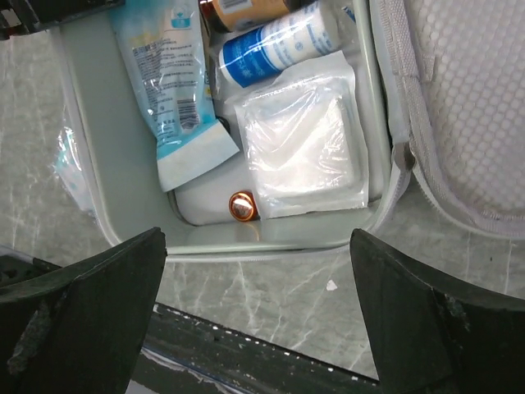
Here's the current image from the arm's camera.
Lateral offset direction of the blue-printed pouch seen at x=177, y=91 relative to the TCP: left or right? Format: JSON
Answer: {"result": "left"}
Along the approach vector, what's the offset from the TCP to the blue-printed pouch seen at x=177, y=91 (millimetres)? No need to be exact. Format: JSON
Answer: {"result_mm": 147}
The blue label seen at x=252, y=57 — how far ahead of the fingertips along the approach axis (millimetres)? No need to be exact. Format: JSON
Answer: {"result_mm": 132}
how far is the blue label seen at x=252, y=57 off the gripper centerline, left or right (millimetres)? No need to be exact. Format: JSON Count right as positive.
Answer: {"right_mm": -7}
